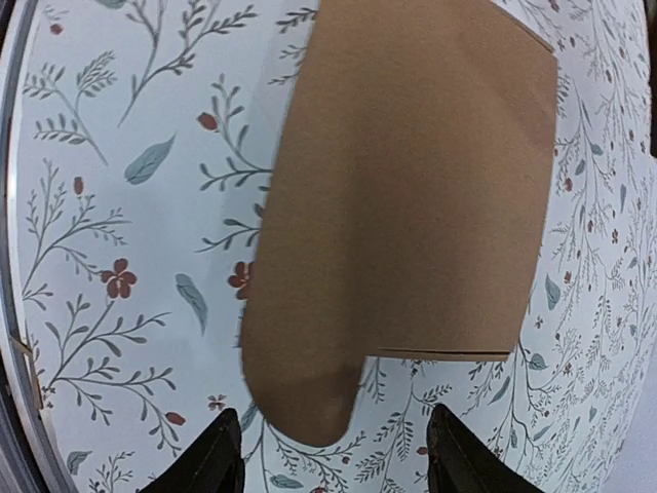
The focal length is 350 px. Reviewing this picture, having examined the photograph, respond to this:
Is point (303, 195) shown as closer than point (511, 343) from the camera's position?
Yes

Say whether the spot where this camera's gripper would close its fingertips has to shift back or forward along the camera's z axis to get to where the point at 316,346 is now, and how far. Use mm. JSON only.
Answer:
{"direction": "forward", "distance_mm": 23}

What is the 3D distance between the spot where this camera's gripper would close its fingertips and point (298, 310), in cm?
3.9

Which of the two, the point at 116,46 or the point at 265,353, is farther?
the point at 116,46

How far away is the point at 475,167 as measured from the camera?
0.138 meters

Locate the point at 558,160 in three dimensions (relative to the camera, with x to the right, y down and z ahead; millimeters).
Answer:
(182, -67, 233)

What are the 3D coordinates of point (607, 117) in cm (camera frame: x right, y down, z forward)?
(27.8, -12.8, 25.9)

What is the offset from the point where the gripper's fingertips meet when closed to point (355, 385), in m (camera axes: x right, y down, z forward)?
(0.008, 0.000, 0.031)

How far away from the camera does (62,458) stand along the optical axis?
0.138 metres

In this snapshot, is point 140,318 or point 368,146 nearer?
point 368,146

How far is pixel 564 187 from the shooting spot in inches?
9.34

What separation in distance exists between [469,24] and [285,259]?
0.439 feet

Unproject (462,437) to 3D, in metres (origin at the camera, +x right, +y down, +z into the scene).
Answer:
(0.032, 0.046, 0.072)

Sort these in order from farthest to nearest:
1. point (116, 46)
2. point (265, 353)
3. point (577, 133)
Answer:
point (577, 133), point (116, 46), point (265, 353)

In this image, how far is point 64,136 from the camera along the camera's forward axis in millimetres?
129

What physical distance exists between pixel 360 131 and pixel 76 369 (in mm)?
177

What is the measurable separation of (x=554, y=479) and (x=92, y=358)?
488 millimetres

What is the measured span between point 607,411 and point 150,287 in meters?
0.526

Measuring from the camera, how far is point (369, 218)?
12.2 cm

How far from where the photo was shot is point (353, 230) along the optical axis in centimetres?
12.0

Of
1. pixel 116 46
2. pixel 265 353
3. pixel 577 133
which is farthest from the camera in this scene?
pixel 577 133

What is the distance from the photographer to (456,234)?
137mm

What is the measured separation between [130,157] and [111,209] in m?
0.026

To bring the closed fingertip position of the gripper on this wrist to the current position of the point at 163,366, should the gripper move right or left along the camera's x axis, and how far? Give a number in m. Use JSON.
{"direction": "left", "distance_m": 0.085}

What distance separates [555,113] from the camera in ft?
0.512

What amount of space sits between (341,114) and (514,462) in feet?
1.122

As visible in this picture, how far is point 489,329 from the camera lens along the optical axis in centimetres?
15.0
